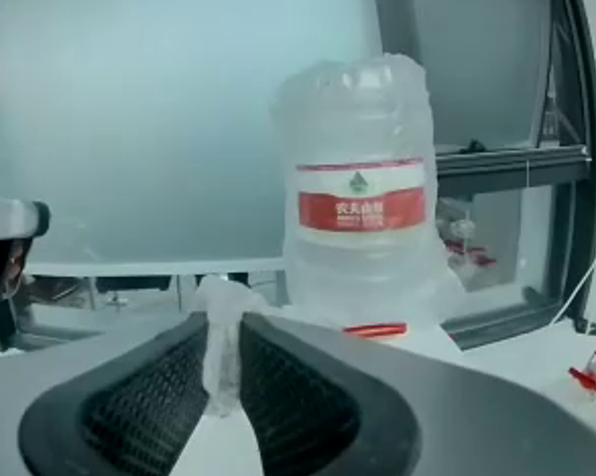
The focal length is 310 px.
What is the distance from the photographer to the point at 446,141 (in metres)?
1.061

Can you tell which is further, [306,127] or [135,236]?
[135,236]

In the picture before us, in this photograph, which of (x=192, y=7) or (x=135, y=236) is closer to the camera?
(x=192, y=7)

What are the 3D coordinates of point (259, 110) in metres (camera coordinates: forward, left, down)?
(0.941, 0.117, -0.414)

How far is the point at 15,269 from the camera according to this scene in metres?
0.186

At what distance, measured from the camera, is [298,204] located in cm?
51.1

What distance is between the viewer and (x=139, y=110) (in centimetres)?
87.9

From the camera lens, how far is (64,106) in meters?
0.828

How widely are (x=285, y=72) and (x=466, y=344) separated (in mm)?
1269

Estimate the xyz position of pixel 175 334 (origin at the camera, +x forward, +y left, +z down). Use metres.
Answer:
(0.100, 0.040, 0.034)

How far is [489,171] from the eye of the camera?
1.028 m

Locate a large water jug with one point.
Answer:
(365,190)

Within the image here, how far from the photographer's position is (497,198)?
4.316 feet

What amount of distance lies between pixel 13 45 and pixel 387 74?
1375 mm

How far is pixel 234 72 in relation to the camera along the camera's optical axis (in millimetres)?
887

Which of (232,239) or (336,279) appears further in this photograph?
(232,239)

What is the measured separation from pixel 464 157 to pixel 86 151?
1338 millimetres

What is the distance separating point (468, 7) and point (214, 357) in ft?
4.514
